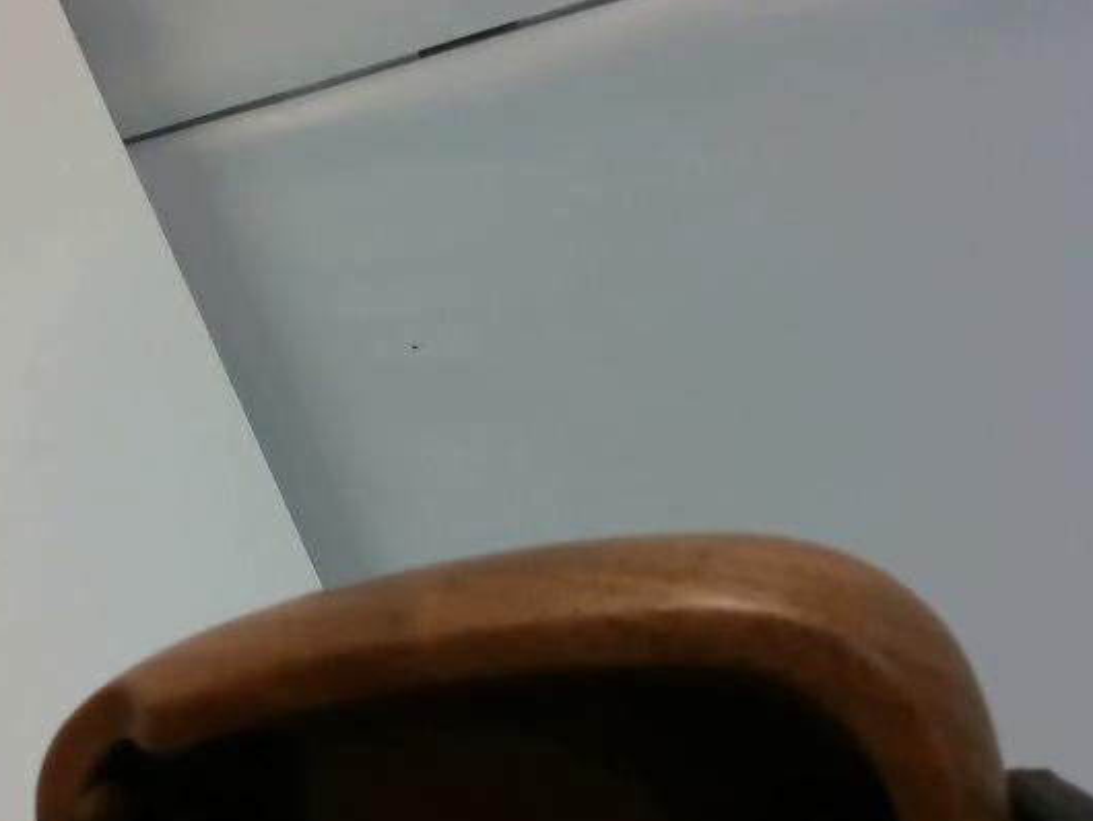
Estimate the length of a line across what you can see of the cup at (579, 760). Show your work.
True size ≈ 9.5 cm
Endpoints: (43, 767), (998, 755)
Size in the image = √((998 − 43)² + (767 − 755)²) = 955 px
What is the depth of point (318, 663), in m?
0.118
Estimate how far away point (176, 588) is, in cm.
51.8
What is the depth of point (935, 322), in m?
0.430
